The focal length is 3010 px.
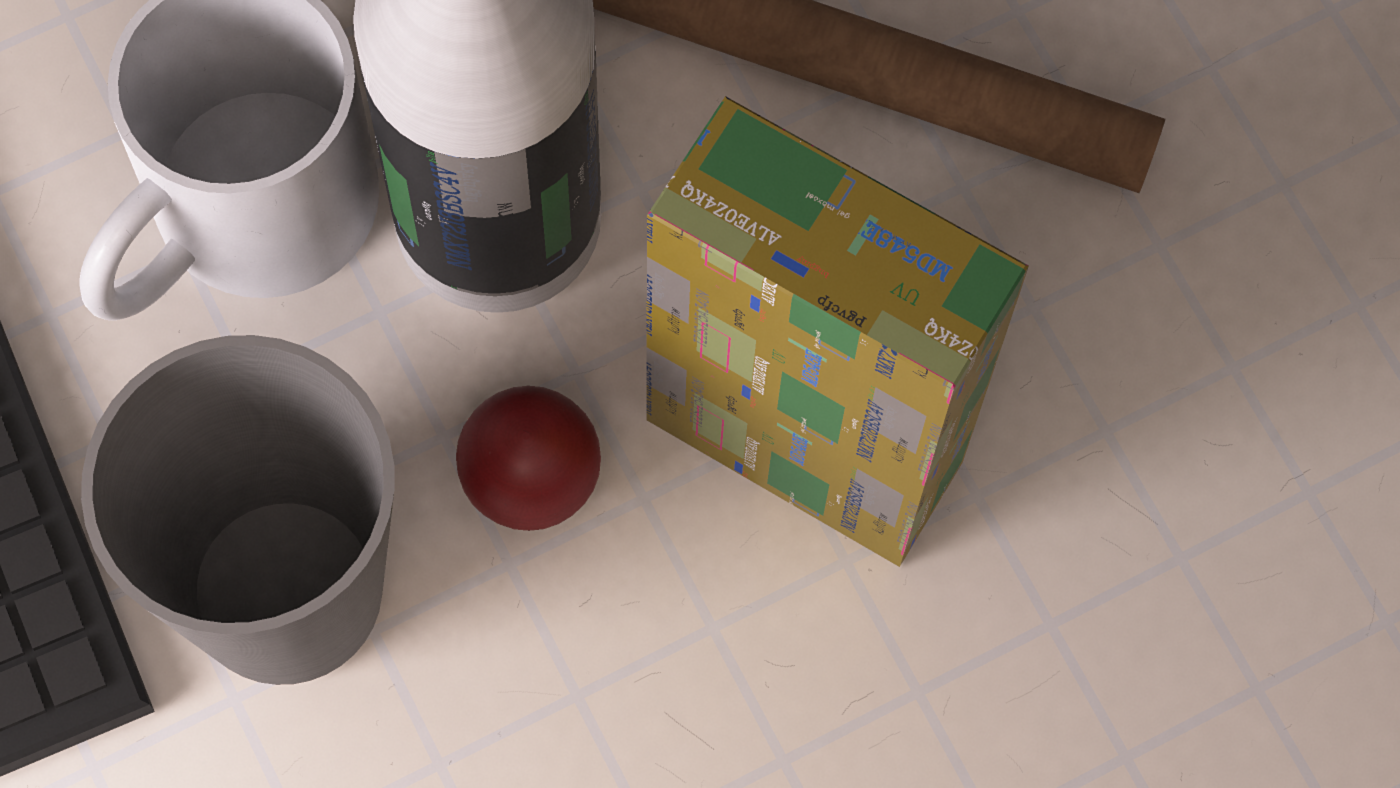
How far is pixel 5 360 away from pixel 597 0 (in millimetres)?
219

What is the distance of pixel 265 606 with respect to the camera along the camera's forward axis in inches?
36.00

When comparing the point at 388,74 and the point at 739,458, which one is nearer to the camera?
the point at 388,74

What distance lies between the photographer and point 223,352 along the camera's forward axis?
0.83 meters

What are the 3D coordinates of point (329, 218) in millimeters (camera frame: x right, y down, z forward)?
(-112, -53, 915)

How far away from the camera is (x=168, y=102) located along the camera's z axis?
3.079 feet

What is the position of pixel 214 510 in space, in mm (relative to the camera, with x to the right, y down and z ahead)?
(-146, 35, 908)

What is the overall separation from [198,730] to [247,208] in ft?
0.52

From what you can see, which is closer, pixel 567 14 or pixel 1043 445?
pixel 567 14

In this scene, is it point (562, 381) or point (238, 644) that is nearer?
point (238, 644)

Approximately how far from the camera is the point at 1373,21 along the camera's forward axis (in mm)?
988

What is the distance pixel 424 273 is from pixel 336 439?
94mm

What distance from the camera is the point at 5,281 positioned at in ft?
3.12

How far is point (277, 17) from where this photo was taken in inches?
35.95

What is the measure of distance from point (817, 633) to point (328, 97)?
9.05 inches

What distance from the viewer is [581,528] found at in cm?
92.8

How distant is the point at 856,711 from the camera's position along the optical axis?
2.990ft
